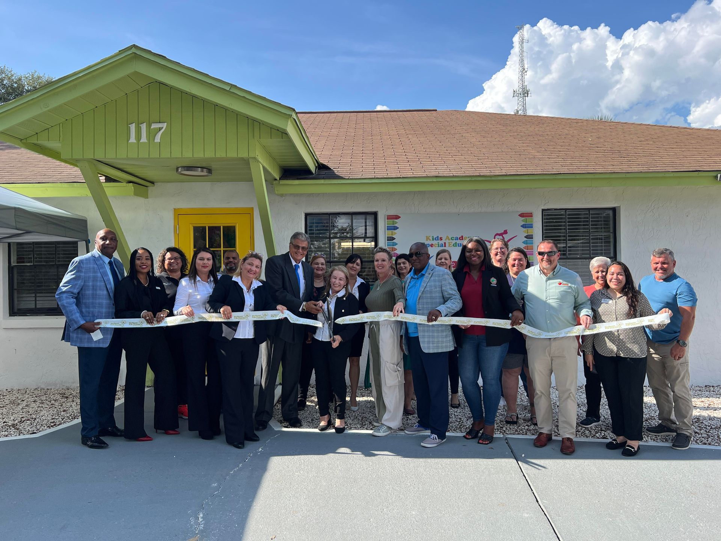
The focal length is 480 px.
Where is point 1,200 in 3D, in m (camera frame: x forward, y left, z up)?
(5.50, 4.12, 0.80)

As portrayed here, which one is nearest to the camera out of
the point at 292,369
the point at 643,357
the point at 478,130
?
the point at 643,357

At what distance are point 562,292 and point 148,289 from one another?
400 centimetres

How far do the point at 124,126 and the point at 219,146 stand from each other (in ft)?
3.56

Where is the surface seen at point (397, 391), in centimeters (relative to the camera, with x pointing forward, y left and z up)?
(485, -37, -123)

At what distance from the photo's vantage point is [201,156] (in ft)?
17.6

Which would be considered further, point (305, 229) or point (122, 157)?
point (305, 229)

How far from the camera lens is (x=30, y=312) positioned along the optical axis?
744cm

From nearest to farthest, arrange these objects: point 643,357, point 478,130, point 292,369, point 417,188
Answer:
1. point 643,357
2. point 292,369
3. point 417,188
4. point 478,130

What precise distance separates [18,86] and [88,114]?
83.1 ft

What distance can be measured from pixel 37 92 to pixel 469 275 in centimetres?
479

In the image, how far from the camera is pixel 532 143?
8336 mm

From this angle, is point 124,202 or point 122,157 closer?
point 122,157

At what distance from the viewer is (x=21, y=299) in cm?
746

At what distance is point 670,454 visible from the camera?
4.29m

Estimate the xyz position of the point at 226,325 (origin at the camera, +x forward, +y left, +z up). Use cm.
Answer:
(457, 128, -52)

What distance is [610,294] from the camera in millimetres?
4410

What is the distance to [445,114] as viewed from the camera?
439 inches

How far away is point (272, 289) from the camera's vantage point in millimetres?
5117

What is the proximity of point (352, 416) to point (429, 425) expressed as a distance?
1.13 m

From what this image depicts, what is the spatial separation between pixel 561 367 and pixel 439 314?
1199 millimetres

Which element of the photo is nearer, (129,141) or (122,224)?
(129,141)

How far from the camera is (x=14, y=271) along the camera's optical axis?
7.46 m
